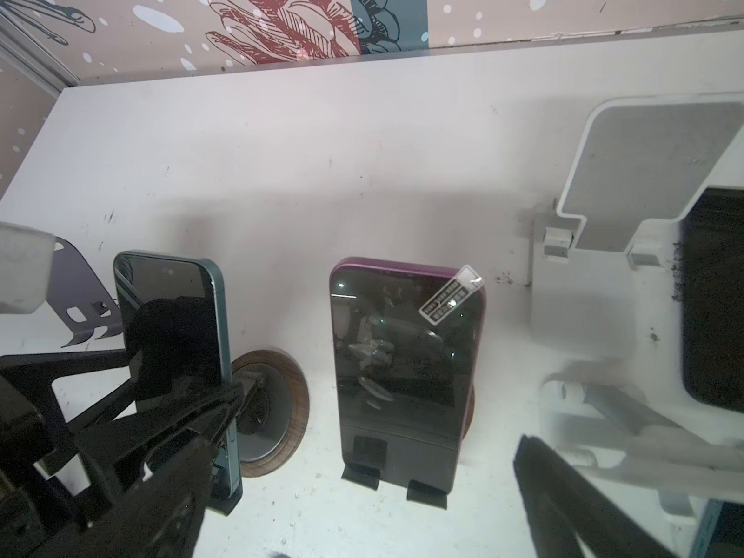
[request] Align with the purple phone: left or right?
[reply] Right
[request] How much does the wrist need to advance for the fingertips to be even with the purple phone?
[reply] About 5.9 centimetres
